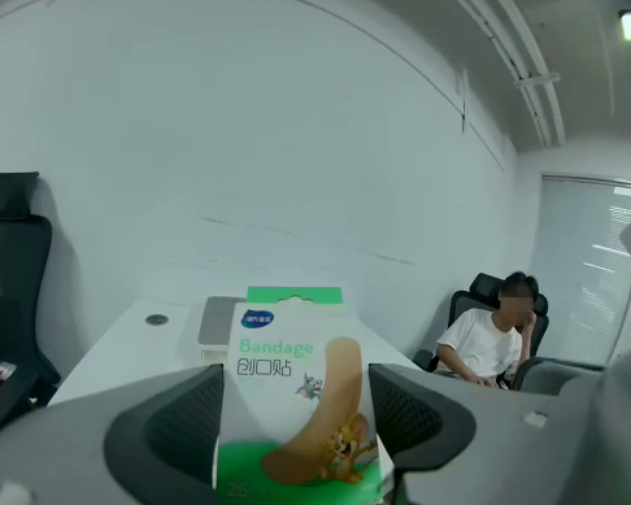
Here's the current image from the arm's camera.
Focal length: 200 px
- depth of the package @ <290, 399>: 7.0 cm.
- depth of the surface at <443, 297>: 116.6 cm.
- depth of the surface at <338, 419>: 6.7 cm.
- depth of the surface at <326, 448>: 5.9 cm.
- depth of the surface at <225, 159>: 56.0 cm.
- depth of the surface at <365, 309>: 88.3 cm.
